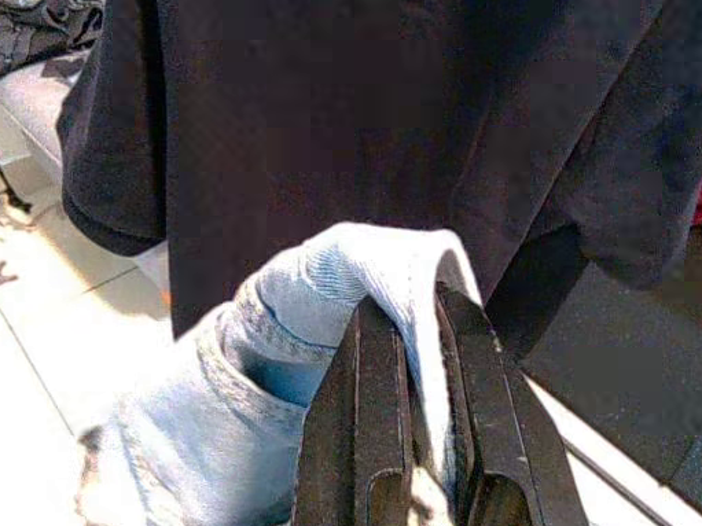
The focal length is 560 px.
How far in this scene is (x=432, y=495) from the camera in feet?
0.24

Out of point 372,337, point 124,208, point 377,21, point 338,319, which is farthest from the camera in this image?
point 124,208

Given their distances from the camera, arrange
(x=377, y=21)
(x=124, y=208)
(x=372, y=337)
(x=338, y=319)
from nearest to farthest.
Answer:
(x=372, y=337), (x=338, y=319), (x=377, y=21), (x=124, y=208)

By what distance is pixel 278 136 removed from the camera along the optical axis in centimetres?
35.2

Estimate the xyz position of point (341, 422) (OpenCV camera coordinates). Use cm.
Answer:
(-0.1, 2.1, 7.4)

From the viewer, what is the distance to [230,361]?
0.438ft

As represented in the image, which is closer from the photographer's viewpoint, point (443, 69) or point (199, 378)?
point (199, 378)

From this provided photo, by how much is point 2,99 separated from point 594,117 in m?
0.93

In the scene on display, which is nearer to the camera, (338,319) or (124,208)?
(338,319)

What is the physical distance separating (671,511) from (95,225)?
2.831 ft

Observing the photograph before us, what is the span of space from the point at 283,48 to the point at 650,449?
87.3 centimetres

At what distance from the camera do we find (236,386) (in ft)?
0.44

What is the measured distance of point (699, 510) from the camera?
815 millimetres

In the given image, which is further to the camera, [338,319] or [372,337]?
[338,319]

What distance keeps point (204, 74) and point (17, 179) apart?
97.9 cm

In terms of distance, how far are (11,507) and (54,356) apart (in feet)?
0.79

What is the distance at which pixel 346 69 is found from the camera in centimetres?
32.0

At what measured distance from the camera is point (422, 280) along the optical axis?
0.08 metres

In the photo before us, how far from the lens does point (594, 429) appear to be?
2.949 ft

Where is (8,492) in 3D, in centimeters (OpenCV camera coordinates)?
(-48.3, 32.3, 79.0)

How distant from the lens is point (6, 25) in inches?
34.91

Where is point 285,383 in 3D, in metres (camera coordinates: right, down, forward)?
(-0.015, 0.028, 0.129)

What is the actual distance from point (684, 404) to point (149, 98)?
38.40 inches
